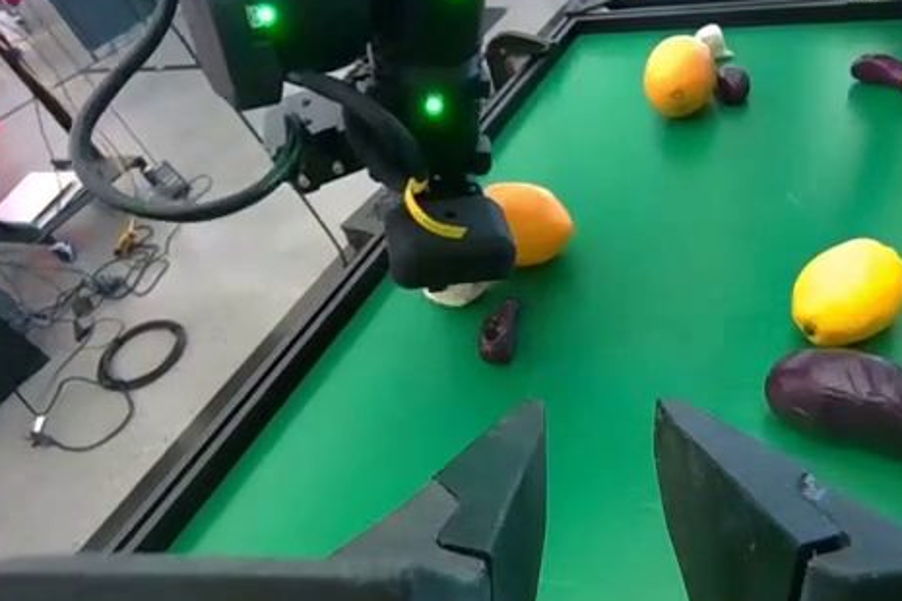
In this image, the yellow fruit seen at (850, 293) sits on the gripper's right.
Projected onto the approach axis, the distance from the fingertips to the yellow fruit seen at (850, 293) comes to 8.3 inches.
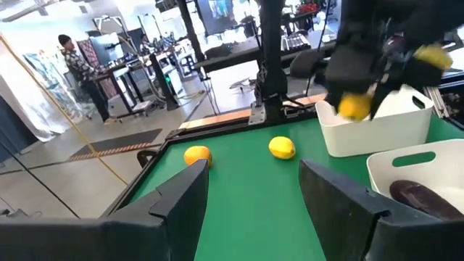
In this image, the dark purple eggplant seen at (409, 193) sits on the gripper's right.
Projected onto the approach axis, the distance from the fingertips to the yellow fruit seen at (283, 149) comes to 14.9 inches.
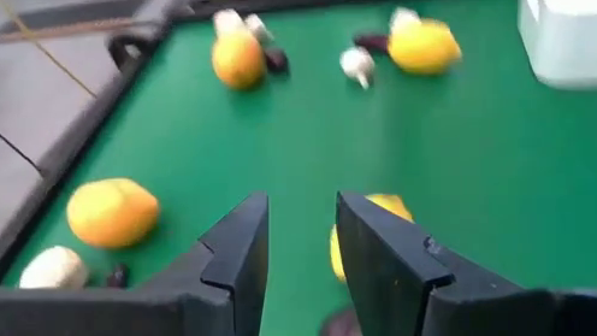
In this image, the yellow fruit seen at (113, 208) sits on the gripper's left.
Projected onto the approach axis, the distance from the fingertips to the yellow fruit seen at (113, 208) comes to 7.1 inches.
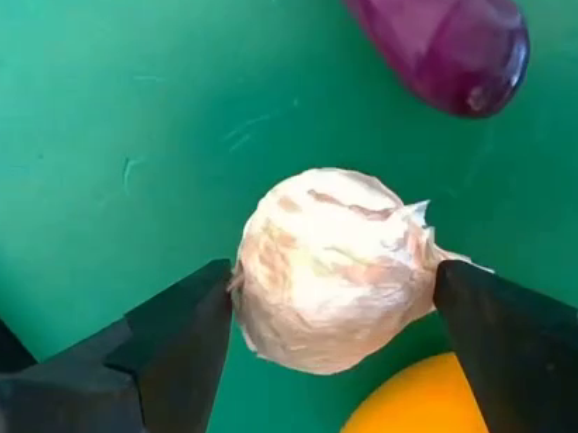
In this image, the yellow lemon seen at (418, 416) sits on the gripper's right.
